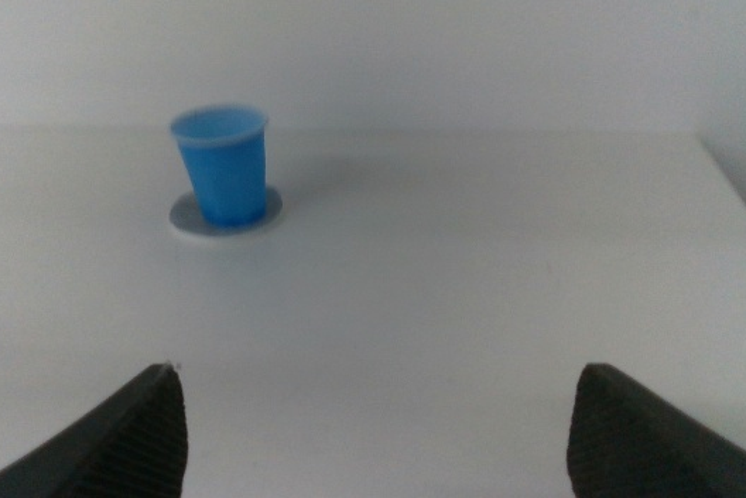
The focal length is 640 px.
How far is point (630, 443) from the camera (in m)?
0.096
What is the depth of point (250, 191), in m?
0.472
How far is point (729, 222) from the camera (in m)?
0.465
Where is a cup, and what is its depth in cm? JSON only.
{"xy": [236, 200], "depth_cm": 46.9}
